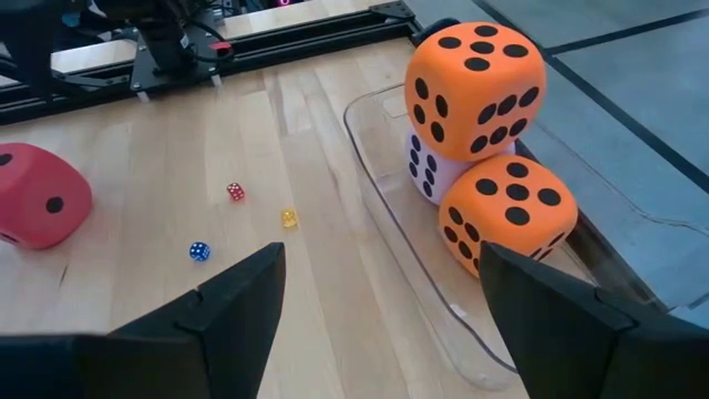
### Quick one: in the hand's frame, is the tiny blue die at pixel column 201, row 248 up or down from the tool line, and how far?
Shift 0.114 m down.

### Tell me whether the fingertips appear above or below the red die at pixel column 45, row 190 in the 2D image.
The fingertips appear below the red die at pixel column 45, row 190 in the 2D image.

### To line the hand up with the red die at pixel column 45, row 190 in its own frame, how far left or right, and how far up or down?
Shift 0.312 m left and 0.060 m down.

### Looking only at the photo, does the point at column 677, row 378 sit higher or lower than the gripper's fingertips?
In the photo, the point at column 677, row 378 appears lower than the gripper's fingertips.

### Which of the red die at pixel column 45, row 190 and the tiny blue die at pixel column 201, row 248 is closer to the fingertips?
The tiny blue die is closer.

